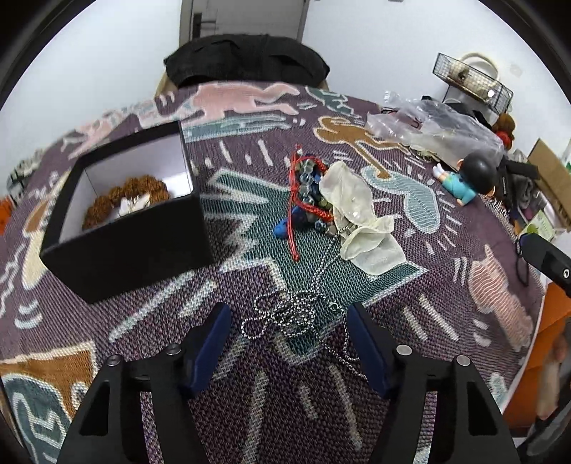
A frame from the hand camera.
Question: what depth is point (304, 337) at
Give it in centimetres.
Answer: 11.9 centimetres

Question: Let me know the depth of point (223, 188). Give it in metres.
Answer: 0.186 metres

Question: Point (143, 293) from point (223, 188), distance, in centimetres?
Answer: 11.2 centimetres

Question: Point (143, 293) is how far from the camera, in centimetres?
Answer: 11.9 centimetres

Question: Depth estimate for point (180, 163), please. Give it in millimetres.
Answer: 177 millimetres

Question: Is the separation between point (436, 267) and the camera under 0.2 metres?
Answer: Yes

